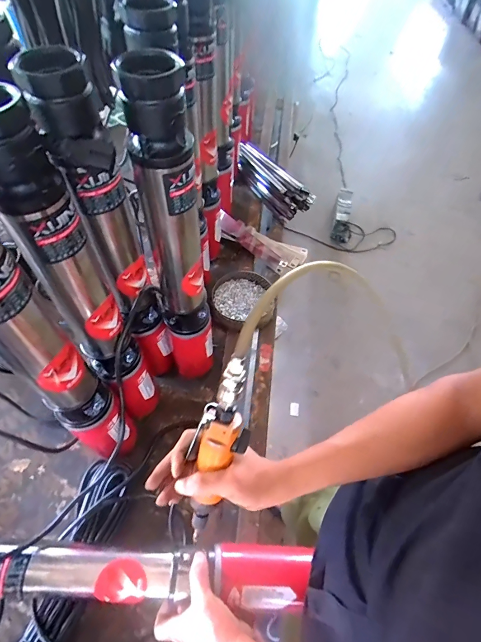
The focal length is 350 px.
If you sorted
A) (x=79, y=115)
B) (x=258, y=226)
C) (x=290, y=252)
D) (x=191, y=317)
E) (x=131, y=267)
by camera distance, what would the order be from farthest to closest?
(x=258, y=226) > (x=290, y=252) > (x=191, y=317) > (x=131, y=267) > (x=79, y=115)

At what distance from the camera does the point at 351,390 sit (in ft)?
5.153

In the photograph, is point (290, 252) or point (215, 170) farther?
point (290, 252)

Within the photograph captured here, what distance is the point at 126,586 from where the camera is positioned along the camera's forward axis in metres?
0.449

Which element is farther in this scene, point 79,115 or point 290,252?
point 290,252

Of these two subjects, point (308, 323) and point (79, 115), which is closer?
point (79, 115)

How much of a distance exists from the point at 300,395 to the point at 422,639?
1.322 metres

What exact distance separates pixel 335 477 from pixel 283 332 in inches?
53.01

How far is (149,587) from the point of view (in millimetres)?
456

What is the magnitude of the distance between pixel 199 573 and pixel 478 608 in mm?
320

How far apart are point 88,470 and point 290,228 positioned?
1885mm

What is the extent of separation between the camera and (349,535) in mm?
444

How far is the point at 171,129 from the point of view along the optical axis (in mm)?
306

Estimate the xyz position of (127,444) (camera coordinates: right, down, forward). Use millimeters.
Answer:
(-185, 203, 575)

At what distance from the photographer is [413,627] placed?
29.3cm

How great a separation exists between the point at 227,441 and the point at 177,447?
0.064 meters

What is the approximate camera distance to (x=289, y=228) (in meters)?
2.191

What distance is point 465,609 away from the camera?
0.855 feet

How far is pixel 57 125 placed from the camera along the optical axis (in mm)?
298

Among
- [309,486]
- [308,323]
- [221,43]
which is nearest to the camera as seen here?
[309,486]

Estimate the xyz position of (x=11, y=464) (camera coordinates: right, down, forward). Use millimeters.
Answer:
(-395, 248, 607)

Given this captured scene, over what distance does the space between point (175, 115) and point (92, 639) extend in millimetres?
663

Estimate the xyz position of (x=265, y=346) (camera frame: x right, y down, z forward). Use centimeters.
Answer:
(5.4, 5.5, 76.5)
